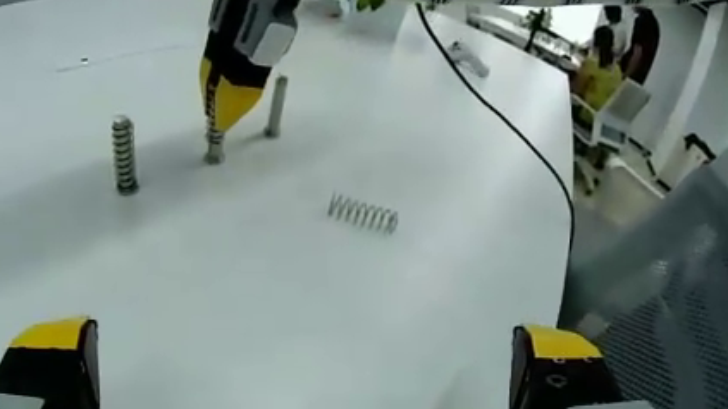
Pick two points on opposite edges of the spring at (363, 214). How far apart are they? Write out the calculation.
True span ≈ 5.5 cm
Opposite edges: (329, 205), (397, 224)
Apparent span = √((397 − 329)² + (224 − 205)²) = 71 px
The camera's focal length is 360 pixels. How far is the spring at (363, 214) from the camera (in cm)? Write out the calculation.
Depth = focal length × true span ÷ apparent span = 360 × 5.5 ÷ 71 = 27.9 cm
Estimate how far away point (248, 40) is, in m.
0.218
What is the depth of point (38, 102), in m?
0.310
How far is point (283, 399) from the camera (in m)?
0.148
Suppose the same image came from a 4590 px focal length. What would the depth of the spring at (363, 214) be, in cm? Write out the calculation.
Depth = focal length × true span ÷ apparent span = 4590 × 5.5 ÷ 71 = 355.6 cm
